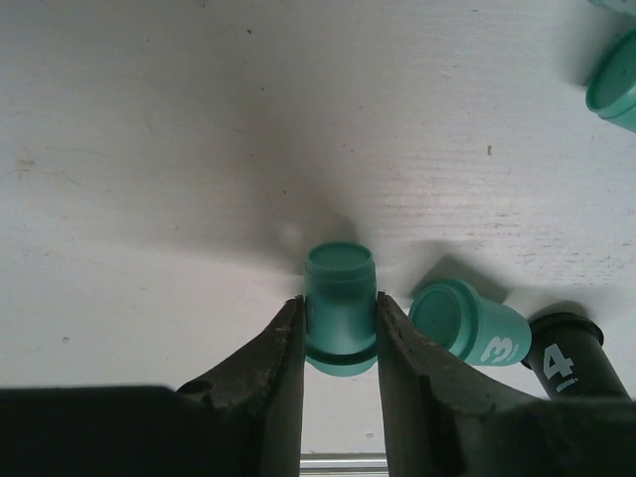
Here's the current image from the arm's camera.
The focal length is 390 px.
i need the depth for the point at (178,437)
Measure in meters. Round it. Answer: 0.04 meters
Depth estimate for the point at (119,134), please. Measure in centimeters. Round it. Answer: 13 centimeters
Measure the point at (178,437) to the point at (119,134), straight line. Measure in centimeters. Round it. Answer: 11 centimeters
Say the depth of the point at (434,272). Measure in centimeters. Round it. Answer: 16 centimeters
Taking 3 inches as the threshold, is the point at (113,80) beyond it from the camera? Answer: Yes
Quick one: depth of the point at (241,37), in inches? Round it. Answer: 4 inches
